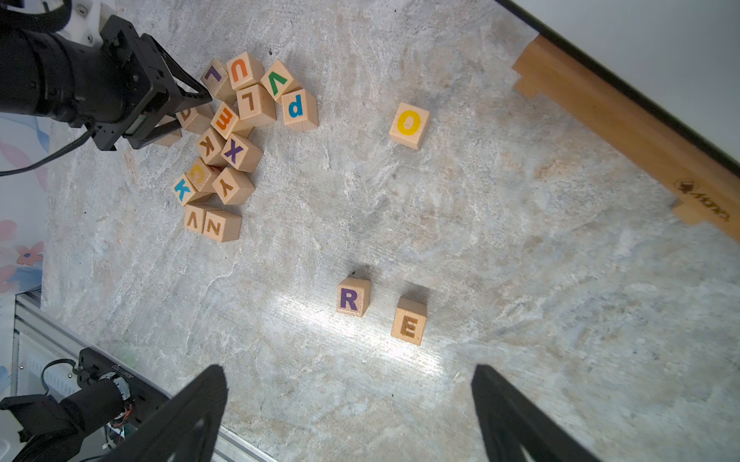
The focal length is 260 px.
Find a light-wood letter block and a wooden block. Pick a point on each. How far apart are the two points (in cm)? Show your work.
Light-wood letter block: at (232, 185), depth ≈ 30.4 cm
Wooden block: at (409, 126), depth ≈ 24.2 cm
Difference in the image plane ≈ 19.8 cm
Depth difference = 30.4 - 24.2 = 6.2 cm
Straight-line distance = √(difference in the image plane² + depth difference²) = √(19.8² + 6.2²) = 20.7 cm
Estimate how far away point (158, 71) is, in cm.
23.7
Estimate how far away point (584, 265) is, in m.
0.23
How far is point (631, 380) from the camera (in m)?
0.23
